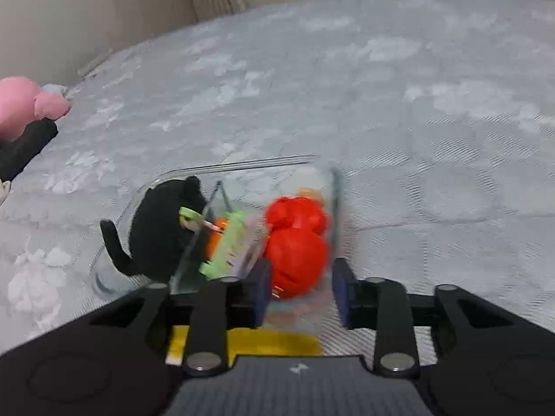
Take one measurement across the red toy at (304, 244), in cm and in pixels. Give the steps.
True span ~ 4.3 cm
Edges: (265, 247), (328, 243)
Span in the image = sqrt((328 - 265)**2 + (247 - 243)**2) = 63 px
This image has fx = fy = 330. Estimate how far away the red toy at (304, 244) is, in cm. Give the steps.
Depth = focal length * true span / span in the image = 330 * 4.3 / 63 = 22.5 cm
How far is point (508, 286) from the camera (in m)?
0.190
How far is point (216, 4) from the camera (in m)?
1.885
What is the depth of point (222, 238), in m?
0.227
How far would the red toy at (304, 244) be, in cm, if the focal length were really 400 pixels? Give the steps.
Depth = focal length * true span / span in the image = 400 * 4.3 / 63 = 27.3 cm
